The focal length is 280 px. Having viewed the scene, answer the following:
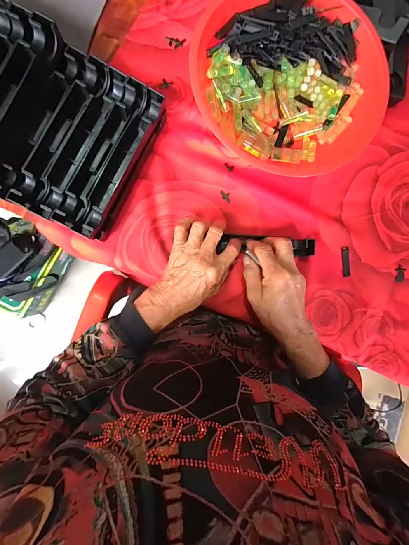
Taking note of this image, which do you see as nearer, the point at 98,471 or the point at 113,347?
the point at 98,471

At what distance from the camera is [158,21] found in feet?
1.278

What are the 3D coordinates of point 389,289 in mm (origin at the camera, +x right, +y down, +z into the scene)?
(295, 27, 444)

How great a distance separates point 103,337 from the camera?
1.101 feet

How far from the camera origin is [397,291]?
44.9 centimetres

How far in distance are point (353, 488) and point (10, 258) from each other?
871mm

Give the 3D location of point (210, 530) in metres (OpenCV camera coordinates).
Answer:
(0.003, 0.142, 0.158)

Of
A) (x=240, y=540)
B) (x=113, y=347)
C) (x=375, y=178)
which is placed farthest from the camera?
(x=375, y=178)

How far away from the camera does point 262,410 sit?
0.251 m

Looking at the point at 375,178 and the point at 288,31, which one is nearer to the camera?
the point at 288,31

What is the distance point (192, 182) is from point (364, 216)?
27.0 cm

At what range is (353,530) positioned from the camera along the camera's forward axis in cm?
18.4

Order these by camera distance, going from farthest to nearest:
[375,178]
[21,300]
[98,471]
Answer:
[21,300] → [375,178] → [98,471]

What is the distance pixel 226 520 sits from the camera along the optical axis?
0.163m

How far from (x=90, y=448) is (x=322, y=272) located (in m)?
0.364

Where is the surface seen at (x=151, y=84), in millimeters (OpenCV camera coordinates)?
(-74, -266, 388)

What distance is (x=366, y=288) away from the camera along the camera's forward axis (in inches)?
16.78

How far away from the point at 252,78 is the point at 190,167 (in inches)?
5.48

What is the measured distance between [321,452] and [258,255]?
0.688 ft

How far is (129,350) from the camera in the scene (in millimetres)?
338

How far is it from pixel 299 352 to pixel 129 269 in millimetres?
245

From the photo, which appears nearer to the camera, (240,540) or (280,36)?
(240,540)

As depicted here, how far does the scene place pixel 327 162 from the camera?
1.200 feet
